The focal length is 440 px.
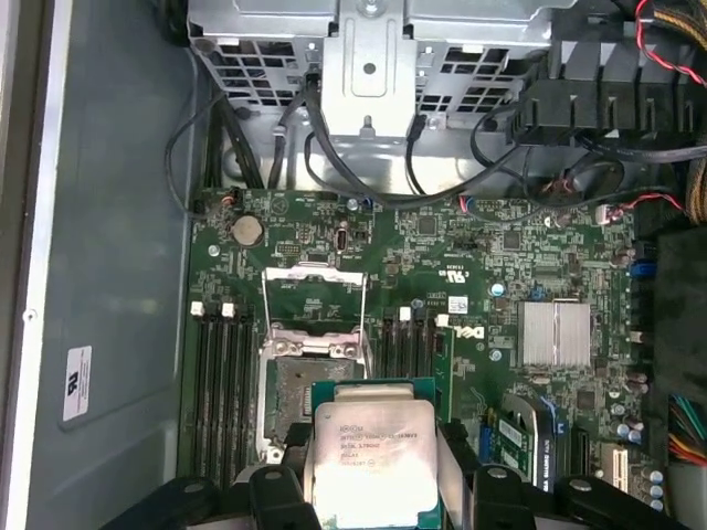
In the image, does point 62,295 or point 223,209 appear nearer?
point 62,295

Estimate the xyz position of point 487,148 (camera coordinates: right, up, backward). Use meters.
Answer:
(0.100, 0.089, -0.319)

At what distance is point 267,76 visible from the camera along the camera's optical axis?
0.897 ft

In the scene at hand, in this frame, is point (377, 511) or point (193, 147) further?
point (193, 147)

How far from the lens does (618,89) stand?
230 mm

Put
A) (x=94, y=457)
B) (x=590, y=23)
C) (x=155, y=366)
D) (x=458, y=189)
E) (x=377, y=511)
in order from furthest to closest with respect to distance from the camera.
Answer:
(x=458, y=189) > (x=155, y=366) > (x=590, y=23) > (x=94, y=457) > (x=377, y=511)

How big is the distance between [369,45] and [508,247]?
6.27 inches

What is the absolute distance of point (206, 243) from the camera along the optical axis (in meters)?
0.304

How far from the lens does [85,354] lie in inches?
7.65

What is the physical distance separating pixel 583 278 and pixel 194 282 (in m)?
0.266

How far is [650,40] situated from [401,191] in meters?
0.163

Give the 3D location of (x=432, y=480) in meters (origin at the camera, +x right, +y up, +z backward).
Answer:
(0.028, -0.073, -0.152)

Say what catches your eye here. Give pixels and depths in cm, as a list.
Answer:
- cpu cover (314, 293): 30.0 cm

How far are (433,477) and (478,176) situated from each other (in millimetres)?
200

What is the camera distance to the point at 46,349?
0.157 meters

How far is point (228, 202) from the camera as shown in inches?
11.51

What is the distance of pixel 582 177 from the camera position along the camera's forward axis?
31.2 cm

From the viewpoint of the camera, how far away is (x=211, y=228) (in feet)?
0.999
